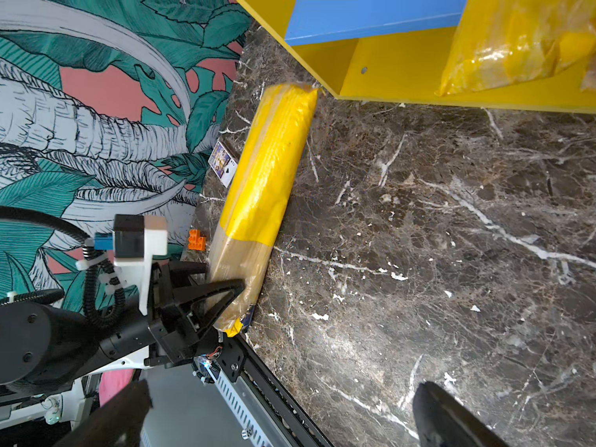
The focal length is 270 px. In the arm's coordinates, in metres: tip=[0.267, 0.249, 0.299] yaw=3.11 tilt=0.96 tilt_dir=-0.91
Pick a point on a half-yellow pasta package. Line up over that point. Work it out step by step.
Half-yellow pasta package: pixel (265, 173)
Spot straight below the gripper: (449, 335)
Error right in the picture ≈ -0.107 m
Error up in the picture ≈ 0.150 m
Picture right, in the arm's axes = (cos(yaw), sin(yaw)) = (cos(3.11), sin(3.11)) = (-1.000, 0.032)
Picture up, in the arm's axes = (-sin(yaw), cos(yaw)) = (-0.032, -1.000)
Move = error right × picture right + error up × picture up = -0.107 × (-1.000, 0.032) + 0.150 × (-0.032, -1.000) = (0.102, -0.153) m
New position = tip + move = (0.267, 0.249) + (0.102, -0.153) = (0.369, 0.096) m
Length of the move = √(0.102² + (-0.153)²) = 0.184 m
Lined up to begin with (within 0.02 m)? 0.184 ≥ 0.02, so no
